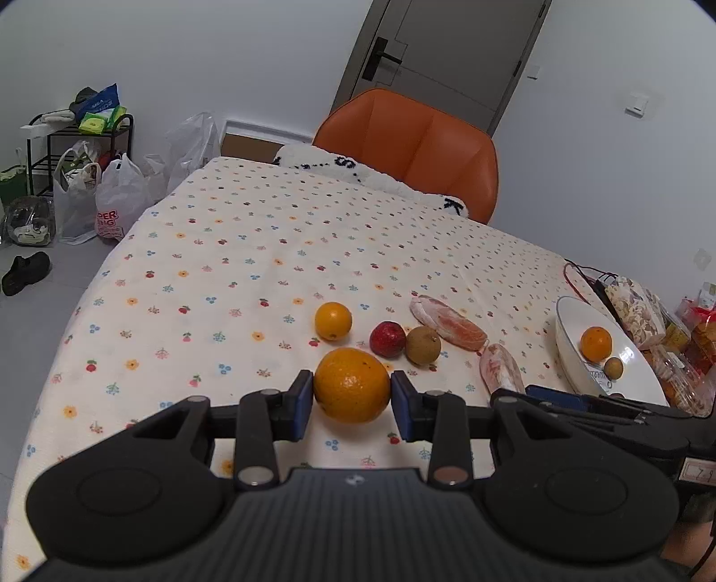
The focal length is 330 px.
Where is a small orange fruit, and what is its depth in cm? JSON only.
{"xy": [595, 344], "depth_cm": 30.6}
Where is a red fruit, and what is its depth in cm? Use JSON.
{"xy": [389, 336], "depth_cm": 22.3}
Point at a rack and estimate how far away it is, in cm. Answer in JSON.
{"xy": [115, 134], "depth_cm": 111.1}
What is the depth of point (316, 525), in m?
0.046
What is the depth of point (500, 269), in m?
0.437
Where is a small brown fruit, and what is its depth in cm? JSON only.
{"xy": [424, 346], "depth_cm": 22.4}
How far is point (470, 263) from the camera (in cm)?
40.8
